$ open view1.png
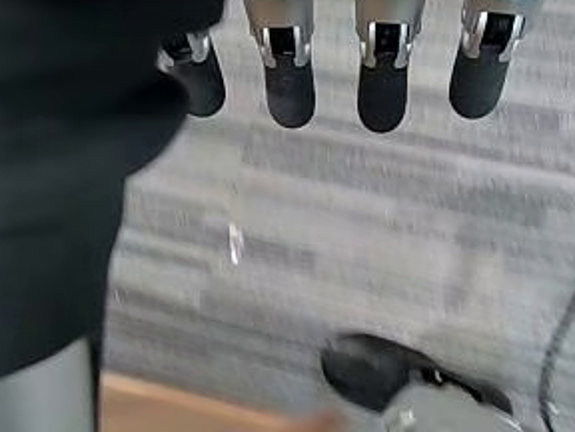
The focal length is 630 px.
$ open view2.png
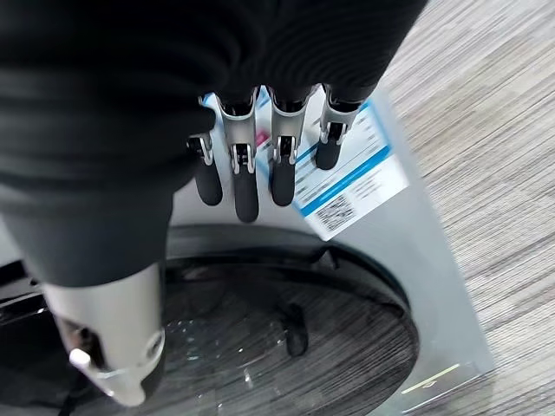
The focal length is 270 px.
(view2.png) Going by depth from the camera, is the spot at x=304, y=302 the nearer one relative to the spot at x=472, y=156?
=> Yes
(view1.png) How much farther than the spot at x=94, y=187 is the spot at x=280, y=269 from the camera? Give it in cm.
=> 58.1 cm
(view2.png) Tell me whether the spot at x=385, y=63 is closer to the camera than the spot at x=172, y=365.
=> Yes
